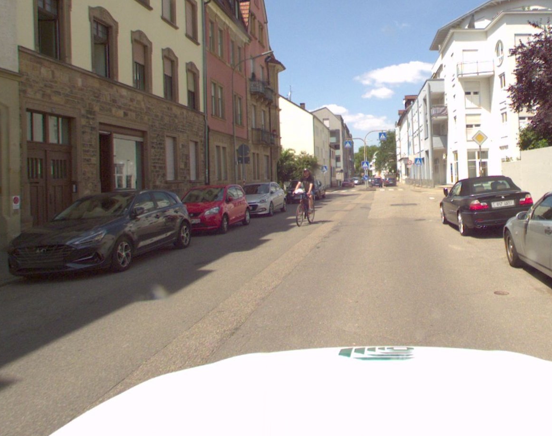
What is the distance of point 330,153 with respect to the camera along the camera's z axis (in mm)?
76592

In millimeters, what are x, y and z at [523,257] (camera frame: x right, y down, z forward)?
(3685, 612, 6359)

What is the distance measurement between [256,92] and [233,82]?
4.14 metres

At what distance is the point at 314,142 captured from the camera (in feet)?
193

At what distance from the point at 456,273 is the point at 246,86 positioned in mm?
26571

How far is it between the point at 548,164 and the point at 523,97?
6232 mm

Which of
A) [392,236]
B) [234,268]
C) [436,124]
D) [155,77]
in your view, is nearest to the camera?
[234,268]

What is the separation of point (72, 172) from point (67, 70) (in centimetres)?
284

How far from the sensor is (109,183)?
1660 cm

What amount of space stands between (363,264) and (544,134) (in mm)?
14066

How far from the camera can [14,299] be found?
763 centimetres

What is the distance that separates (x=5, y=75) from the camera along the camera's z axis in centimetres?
1195

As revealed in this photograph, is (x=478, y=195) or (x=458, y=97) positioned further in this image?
(x=458, y=97)

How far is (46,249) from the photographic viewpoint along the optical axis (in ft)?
28.1

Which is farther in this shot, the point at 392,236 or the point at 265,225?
the point at 265,225

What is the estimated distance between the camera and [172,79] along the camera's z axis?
20.7m

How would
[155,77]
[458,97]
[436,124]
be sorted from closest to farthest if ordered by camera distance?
[155,77], [458,97], [436,124]

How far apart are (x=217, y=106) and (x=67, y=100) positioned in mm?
12421

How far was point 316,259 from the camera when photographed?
332 inches

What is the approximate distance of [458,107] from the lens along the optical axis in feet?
120

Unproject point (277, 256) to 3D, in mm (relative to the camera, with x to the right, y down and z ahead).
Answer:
(119, 711, 9112)

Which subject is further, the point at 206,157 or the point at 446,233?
the point at 206,157

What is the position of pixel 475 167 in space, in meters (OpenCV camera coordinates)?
(17.76, -4.30, 38.09)
